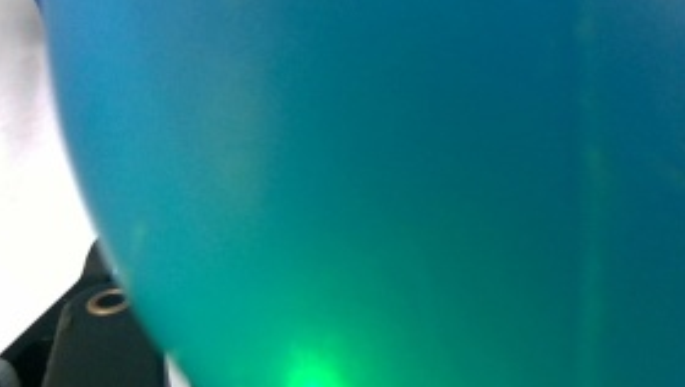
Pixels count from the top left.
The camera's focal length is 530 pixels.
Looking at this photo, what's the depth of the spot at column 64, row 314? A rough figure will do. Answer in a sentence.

In camera coordinates, the spot at column 64, row 314 has a depth of 3 in.

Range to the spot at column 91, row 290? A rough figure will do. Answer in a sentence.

Measured from the camera, the spot at column 91, row 290 is 3 in away.

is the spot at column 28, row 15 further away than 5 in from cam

yes

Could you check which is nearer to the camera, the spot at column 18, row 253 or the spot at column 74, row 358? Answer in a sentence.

Of the two, the spot at column 18, row 253 and the spot at column 74, row 358, the one nearest the camera is the spot at column 74, row 358.

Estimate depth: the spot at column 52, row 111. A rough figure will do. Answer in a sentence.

Looking through the camera, the spot at column 52, row 111 is about 11 in away.

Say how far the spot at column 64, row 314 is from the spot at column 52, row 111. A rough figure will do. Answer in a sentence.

The distance separating the spot at column 64, row 314 and the spot at column 52, row 111 is roughly 9 in.

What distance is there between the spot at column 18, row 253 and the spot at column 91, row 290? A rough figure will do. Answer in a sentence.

Between the spot at column 18, row 253 and the spot at column 91, row 290, the distance is 6 in.

